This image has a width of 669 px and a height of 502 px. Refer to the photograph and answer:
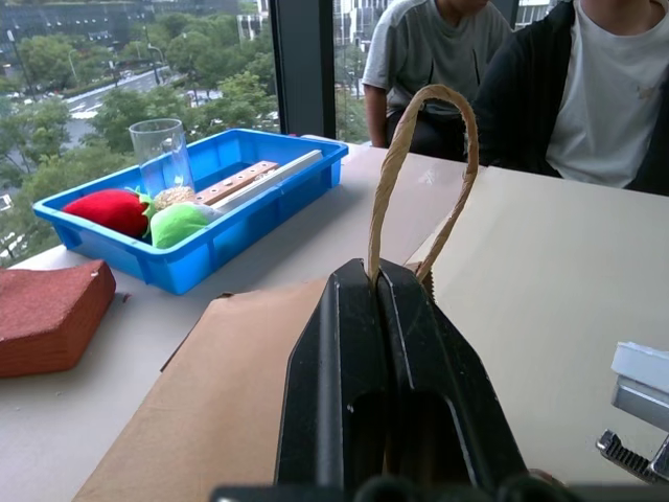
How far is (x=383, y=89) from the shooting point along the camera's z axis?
40.81 inches

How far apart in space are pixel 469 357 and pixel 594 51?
3.306 feet

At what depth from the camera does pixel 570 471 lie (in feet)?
0.817

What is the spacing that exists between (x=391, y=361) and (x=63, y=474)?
0.304 meters

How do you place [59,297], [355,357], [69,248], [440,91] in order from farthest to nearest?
[69,248] → [59,297] → [440,91] → [355,357]

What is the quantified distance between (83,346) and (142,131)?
0.313 metres

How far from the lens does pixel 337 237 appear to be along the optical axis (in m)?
0.509

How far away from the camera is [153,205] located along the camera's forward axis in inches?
20.26

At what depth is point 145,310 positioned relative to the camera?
40.8cm

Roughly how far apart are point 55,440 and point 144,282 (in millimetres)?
179

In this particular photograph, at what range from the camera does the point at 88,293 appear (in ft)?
1.236

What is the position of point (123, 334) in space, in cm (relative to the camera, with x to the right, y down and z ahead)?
(-19.5, 7.3, 38.2)

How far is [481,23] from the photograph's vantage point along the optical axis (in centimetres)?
100.5

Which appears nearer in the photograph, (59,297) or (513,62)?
(59,297)

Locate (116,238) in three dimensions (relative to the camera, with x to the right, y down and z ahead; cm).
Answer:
(-22.6, -1.7, 42.7)

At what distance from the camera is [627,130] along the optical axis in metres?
0.826

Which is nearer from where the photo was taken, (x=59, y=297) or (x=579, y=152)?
(x=59, y=297)

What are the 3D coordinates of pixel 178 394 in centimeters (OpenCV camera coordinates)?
(-7.1, 6.4, 18.8)

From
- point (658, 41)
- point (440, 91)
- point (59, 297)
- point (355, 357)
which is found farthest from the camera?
point (658, 41)

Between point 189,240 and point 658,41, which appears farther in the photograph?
point 658,41

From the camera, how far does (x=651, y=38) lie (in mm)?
793

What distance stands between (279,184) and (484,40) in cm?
80.7

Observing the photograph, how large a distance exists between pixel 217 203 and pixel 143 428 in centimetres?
35.7
